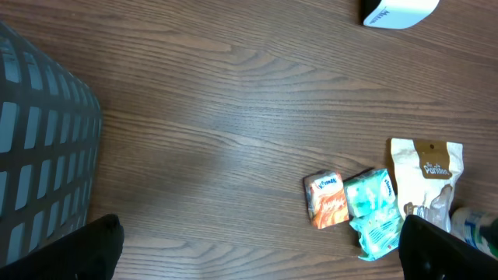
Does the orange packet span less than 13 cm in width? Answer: yes
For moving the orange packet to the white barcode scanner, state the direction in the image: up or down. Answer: up
